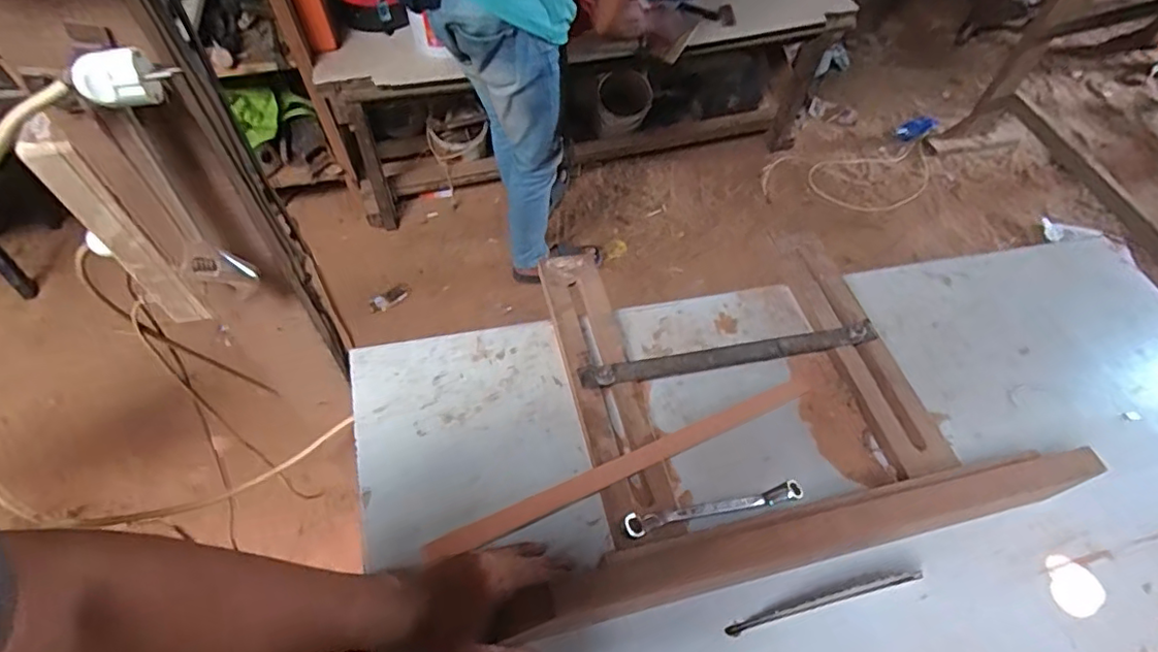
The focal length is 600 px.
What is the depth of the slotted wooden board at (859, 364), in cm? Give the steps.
Edges: (780, 234), (931, 473)
True size ≈ 37.6 cm
Apparent size = √((931 - 780)² + (473 - 234)²) = 283 px
Distance from the camera = focal length · true size / apparent size = 600 · 37.6 / 283 = 79.7 cm
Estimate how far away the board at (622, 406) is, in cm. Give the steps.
Edges: (555, 255), (659, 509)
True size ≈ 33.1 cm
Apparent size = √((659 - 555)² + (509 - 255)²) = 274 px
Distance from the camera = focal length · true size / apparent size = 600 · 33.1 / 274 = 72.5 cm
